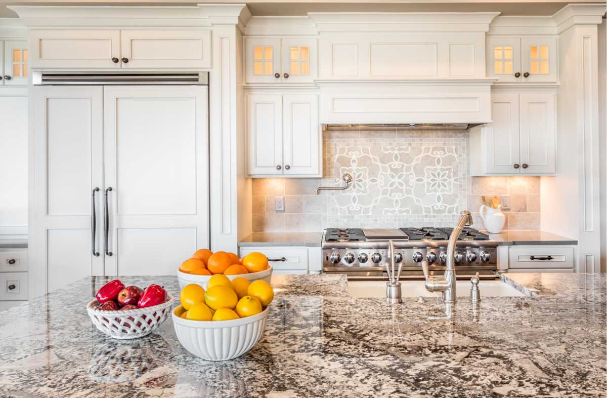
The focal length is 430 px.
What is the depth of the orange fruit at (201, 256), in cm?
140.3
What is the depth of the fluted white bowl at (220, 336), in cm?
90.3
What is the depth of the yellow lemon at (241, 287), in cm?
105.0
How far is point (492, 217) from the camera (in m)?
3.400
